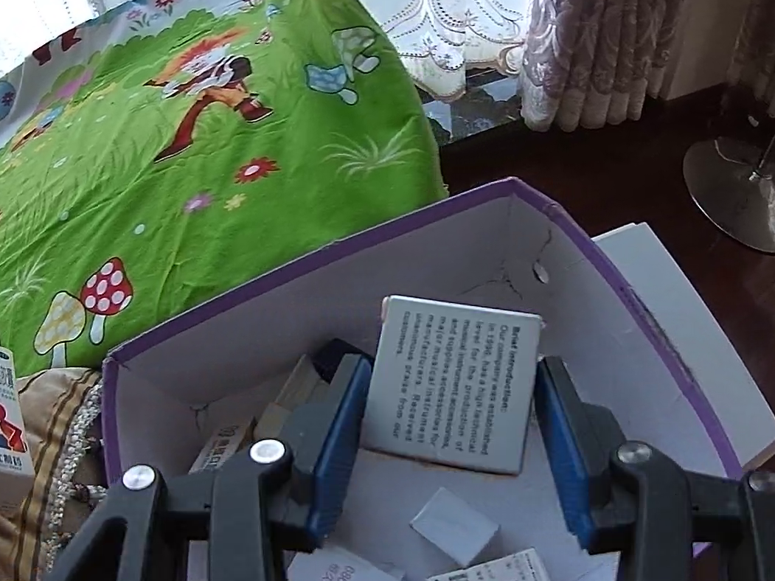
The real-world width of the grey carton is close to 39 mm.
